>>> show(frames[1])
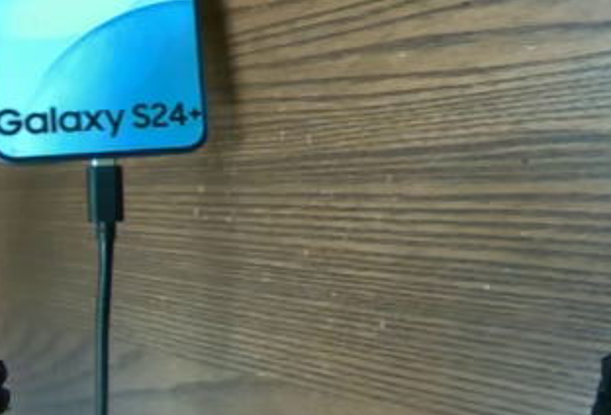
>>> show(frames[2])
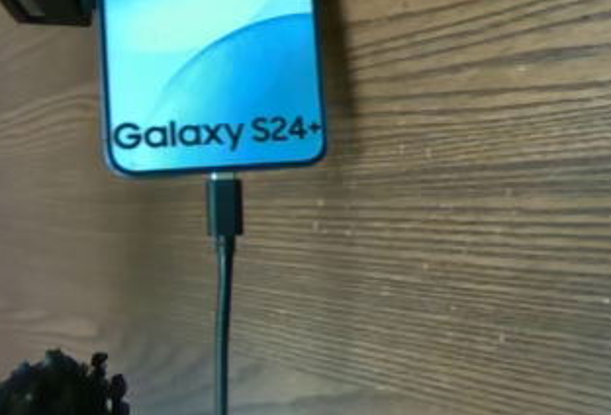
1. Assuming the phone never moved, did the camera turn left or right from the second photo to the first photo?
right
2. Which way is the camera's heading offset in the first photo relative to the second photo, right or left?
right
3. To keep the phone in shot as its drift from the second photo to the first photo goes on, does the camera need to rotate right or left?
left
